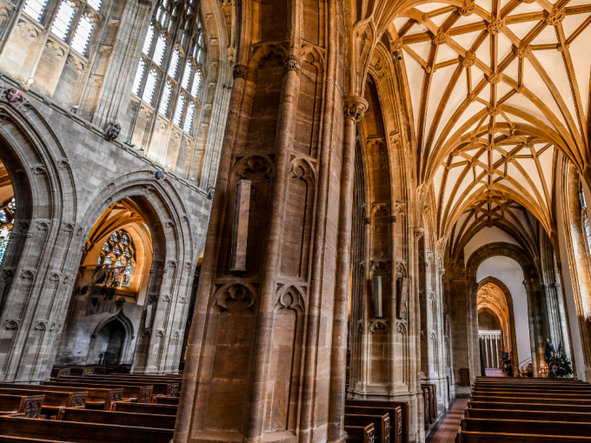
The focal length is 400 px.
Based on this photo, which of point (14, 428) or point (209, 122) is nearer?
point (14, 428)

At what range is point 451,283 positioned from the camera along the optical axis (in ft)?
73.4

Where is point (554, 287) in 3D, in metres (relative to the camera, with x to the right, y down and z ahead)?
(13.03, 3.31, 17.86)

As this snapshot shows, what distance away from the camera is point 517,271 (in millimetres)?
22616

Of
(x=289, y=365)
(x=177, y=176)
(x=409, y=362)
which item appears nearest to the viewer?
(x=289, y=365)

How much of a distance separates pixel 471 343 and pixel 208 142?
16.7m

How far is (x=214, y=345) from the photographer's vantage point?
3806 millimetres

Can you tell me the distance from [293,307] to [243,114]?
7.45ft

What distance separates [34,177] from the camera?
10345mm

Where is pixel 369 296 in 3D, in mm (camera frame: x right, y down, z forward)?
(1742, 1712, 8875)

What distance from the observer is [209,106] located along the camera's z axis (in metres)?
15.6

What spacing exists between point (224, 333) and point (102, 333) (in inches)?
833

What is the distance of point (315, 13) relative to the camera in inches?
202

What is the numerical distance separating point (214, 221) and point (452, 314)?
814 inches

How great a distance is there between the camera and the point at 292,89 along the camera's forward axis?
179 inches

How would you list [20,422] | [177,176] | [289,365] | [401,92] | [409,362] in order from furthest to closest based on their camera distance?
1. [177,176]
2. [401,92]
3. [409,362]
4. [20,422]
5. [289,365]

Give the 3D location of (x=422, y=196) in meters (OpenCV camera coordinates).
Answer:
(3.82, -0.73, 11.31)

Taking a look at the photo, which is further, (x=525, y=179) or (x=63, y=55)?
(x=525, y=179)

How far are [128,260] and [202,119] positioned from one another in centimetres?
1079

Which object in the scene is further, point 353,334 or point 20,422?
point 353,334

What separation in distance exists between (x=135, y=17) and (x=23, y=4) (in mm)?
2623

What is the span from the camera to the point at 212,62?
15.5 meters

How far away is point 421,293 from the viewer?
12322 millimetres
